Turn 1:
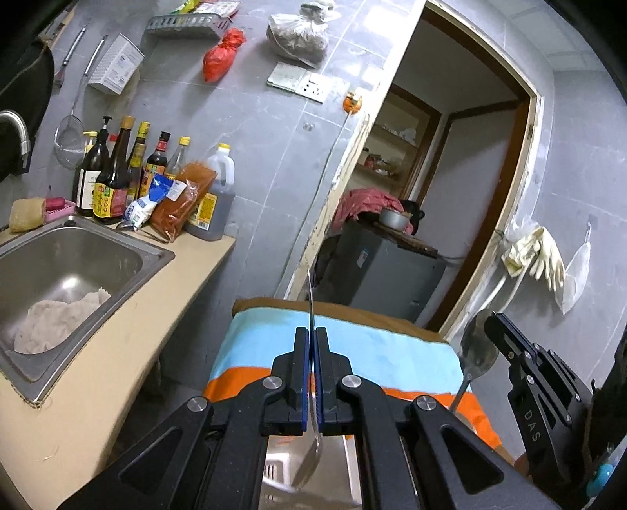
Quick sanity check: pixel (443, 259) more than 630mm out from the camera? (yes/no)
yes
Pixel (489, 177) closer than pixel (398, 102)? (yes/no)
yes
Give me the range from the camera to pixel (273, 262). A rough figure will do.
735mm
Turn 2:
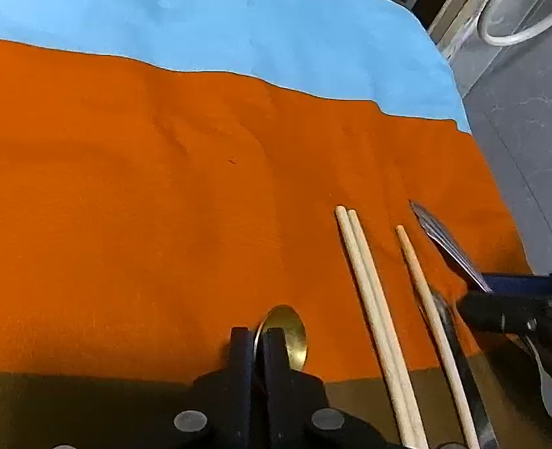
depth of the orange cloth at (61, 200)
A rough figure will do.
130mm
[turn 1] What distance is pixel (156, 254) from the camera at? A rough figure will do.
425mm
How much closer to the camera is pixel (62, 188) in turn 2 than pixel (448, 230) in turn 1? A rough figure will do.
1214mm
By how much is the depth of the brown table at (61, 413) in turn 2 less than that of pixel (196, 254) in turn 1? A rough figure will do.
406mm
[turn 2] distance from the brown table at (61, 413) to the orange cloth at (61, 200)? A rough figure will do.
73mm
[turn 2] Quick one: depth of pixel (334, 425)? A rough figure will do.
74mm
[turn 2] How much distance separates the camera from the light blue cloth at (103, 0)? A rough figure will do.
197mm
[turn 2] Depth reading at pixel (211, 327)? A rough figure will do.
128mm
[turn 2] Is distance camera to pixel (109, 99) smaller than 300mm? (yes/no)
yes
